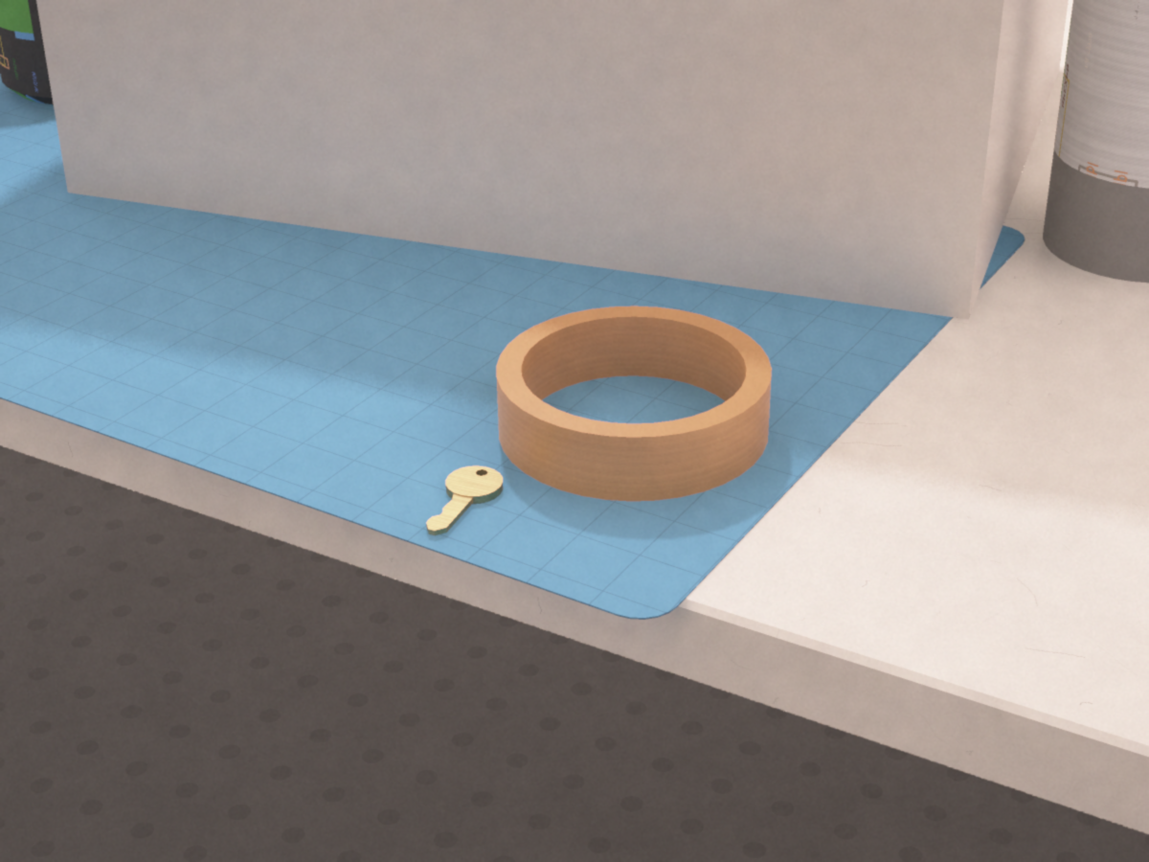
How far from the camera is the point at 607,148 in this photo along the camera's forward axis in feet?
2.33

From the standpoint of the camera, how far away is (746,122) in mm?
684

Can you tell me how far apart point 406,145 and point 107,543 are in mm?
1021

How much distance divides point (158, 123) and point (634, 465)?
1.029 feet

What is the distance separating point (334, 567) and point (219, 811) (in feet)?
1.06

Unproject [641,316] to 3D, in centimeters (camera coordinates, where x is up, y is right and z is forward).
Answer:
(4.1, 2.4, 64.5)

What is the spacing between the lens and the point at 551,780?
138.2 cm

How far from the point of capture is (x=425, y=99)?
2.381 feet

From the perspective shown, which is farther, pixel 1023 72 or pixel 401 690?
pixel 401 690

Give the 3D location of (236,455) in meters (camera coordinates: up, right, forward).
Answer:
(-0.008, -0.114, 0.611)

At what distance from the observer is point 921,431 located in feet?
2.04

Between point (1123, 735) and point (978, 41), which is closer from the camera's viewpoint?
point (1123, 735)

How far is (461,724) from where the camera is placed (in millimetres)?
1440

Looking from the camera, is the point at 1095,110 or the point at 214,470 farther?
the point at 1095,110

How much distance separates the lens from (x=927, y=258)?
2.252 ft

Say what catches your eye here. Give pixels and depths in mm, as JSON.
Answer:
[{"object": "key", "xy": [465, 494], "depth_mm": 583}]

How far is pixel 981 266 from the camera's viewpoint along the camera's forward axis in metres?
0.71

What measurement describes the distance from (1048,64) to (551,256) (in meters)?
0.29
